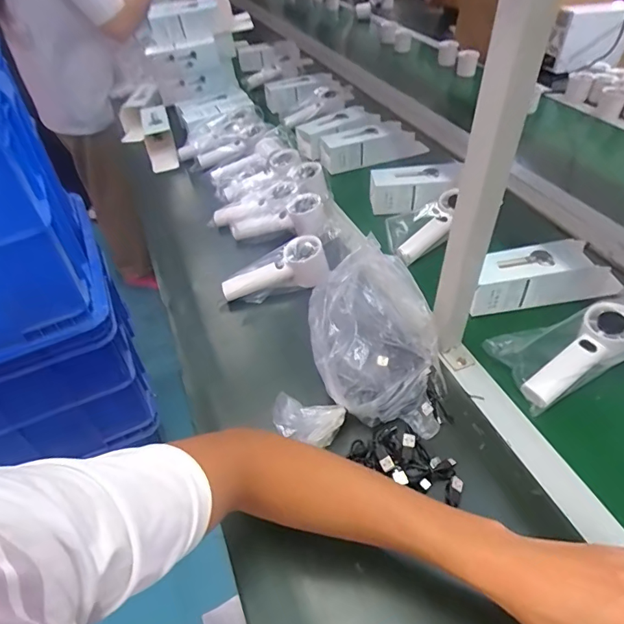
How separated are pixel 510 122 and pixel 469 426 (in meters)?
0.309

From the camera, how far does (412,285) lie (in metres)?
0.536

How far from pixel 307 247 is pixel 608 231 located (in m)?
0.513

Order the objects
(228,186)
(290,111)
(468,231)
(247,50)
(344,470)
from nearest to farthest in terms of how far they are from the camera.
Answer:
(344,470) < (468,231) < (228,186) < (290,111) < (247,50)

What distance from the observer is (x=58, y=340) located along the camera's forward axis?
74.1 centimetres

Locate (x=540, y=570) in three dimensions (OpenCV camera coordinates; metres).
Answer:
(0.146, 0.165, 0.293)

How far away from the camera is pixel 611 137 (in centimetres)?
116.9

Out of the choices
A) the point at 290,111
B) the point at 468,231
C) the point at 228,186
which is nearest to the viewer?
the point at 468,231

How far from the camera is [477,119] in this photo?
1.264ft

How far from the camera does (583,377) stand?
53.7 cm

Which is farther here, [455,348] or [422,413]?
[455,348]

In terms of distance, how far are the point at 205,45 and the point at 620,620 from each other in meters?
1.241

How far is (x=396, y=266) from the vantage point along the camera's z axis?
0.541 m

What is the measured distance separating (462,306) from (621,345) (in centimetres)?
18.8

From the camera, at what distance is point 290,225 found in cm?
77.2

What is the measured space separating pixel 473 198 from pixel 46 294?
61.7cm

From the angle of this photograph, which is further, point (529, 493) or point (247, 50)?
point (247, 50)

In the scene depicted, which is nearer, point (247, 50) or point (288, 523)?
point (288, 523)

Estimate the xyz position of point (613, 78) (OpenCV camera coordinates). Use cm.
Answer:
(76.5, -59.2, 116.6)

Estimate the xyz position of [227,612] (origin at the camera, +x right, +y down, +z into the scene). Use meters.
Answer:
(-0.175, 0.621, 0.949)

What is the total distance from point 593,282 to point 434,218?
0.837 ft

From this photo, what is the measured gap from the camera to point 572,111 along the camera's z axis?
1.234 meters

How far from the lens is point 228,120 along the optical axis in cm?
107.1
